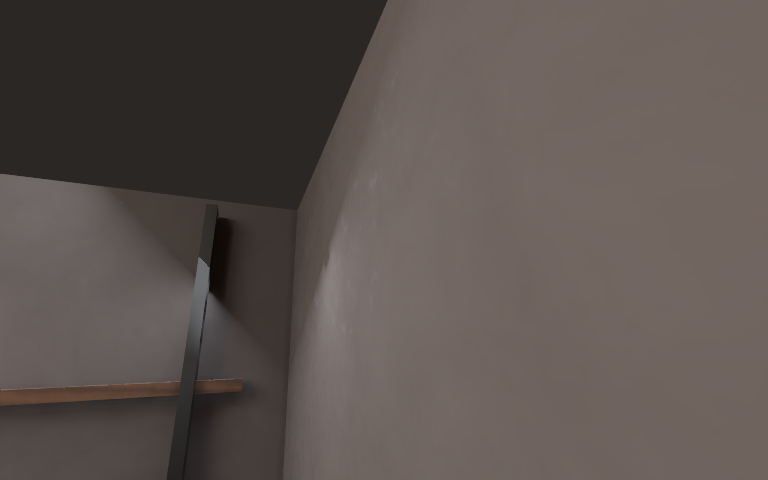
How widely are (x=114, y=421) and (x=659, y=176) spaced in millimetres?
2256

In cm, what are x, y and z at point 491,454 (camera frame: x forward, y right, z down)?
(43.3, 13.3, 26.6)

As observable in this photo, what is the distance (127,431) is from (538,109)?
2187 millimetres

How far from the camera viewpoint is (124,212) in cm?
196.0

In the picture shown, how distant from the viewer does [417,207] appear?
27.03 inches

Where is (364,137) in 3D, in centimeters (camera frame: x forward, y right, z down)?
(106.6, -6.0, -31.3)

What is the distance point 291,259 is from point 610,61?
6.857ft

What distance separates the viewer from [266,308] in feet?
6.861

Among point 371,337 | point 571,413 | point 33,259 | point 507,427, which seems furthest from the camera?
point 33,259

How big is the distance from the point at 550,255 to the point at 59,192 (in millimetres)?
2449

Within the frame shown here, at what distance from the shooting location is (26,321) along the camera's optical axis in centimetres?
166.5

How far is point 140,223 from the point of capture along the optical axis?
1.974 m

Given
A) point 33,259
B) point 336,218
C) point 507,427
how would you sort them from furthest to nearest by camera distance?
point 33,259
point 336,218
point 507,427

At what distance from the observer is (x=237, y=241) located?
2.145 meters

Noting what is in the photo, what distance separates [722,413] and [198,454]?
7.038 feet

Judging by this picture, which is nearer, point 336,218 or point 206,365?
point 336,218

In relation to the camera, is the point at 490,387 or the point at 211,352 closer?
the point at 490,387

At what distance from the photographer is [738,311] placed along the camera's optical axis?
0.232 meters

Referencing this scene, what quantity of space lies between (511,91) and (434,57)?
0.279 m

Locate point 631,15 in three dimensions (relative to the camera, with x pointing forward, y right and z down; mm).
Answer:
(320, 227, -206)

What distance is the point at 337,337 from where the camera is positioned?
1.133m

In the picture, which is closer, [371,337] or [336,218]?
[371,337]

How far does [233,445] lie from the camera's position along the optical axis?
1825 millimetres
